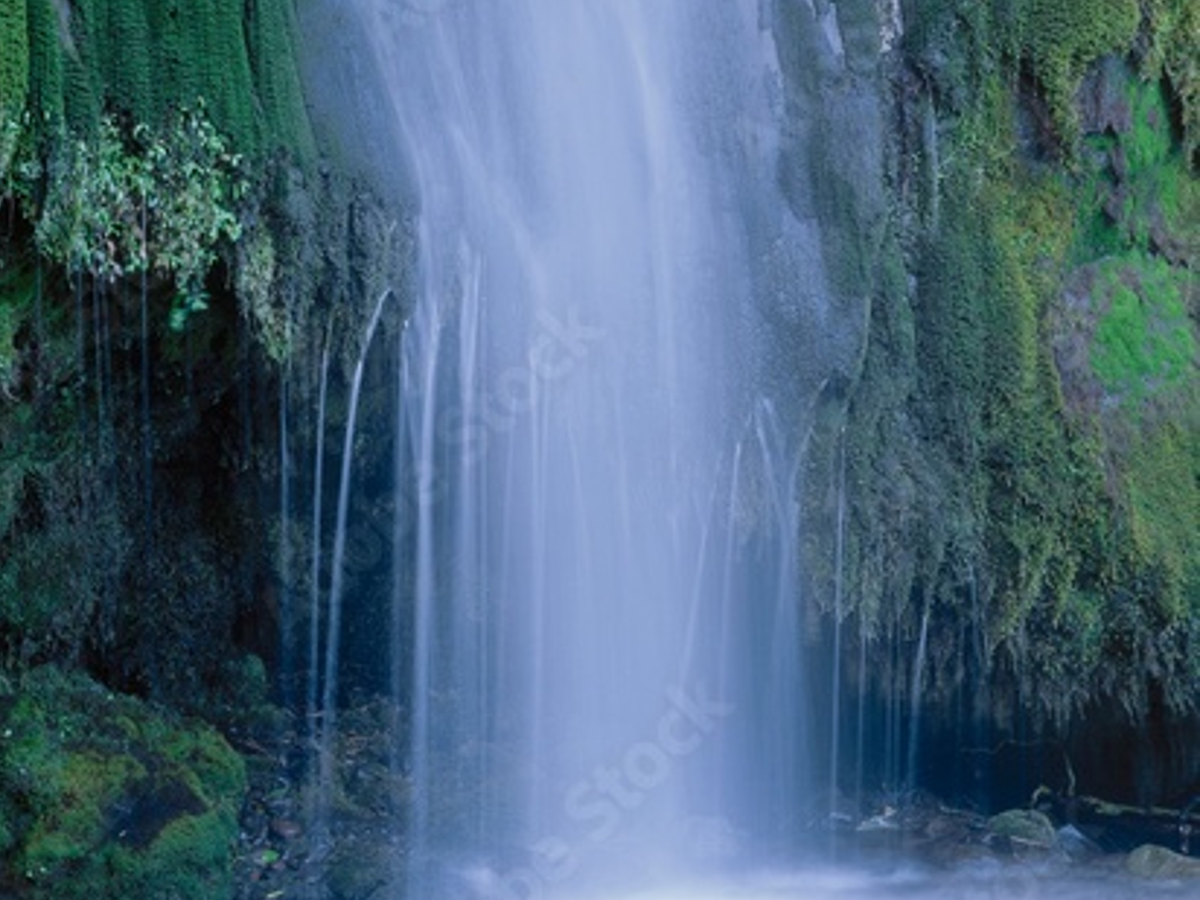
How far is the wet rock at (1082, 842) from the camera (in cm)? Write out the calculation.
Opposite edges: (1058, 828), (1095, 858)
Actual size: about 35.1 cm
Size in pixels = sqrt((1095 - 1058)^2 + (858 - 828)^2) = 48 px
Focal length: about 1650 px
Depth = focal length * actual size / size in pixels = 1650 * 35.1 / 48 = 1206.6 cm
